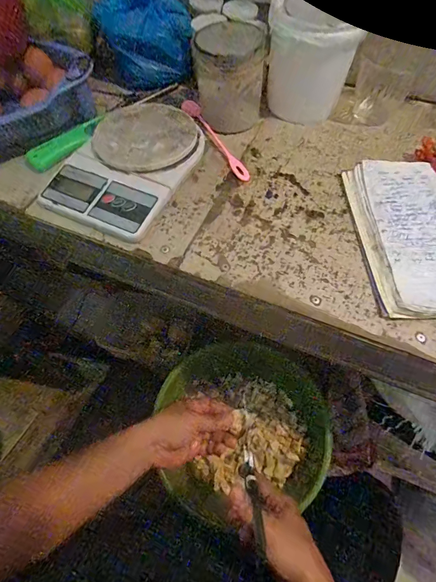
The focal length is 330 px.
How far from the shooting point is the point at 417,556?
770 millimetres

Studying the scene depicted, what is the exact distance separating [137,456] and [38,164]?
39.9 cm

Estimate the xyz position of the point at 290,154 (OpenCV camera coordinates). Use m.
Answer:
(0.100, -0.188, 0.461)

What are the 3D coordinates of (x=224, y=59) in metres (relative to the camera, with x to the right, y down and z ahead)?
(0.008, -0.282, 0.406)

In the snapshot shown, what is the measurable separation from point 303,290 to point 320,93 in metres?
0.307

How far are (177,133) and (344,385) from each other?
529mm

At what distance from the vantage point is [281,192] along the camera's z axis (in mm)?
425

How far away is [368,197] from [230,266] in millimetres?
192

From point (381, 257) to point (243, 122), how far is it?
0.903 ft

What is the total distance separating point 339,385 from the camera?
0.643m

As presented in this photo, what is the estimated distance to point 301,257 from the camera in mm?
375

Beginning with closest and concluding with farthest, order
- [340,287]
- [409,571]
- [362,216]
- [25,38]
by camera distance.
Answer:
[340,287] < [362,216] < [25,38] < [409,571]

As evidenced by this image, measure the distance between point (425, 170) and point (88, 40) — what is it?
530mm

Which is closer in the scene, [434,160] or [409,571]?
[434,160]

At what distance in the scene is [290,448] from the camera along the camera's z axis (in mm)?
597

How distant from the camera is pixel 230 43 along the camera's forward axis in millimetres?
408

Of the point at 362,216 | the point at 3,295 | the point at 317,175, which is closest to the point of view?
the point at 362,216

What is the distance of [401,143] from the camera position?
18.37 inches

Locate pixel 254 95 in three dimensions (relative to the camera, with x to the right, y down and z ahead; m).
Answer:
(0.050, -0.271, 0.461)

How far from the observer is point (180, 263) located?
14.56 inches

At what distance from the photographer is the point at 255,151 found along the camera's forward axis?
465 millimetres

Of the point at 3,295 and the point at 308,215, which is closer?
the point at 308,215

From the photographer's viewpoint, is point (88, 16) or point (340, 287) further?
point (88, 16)
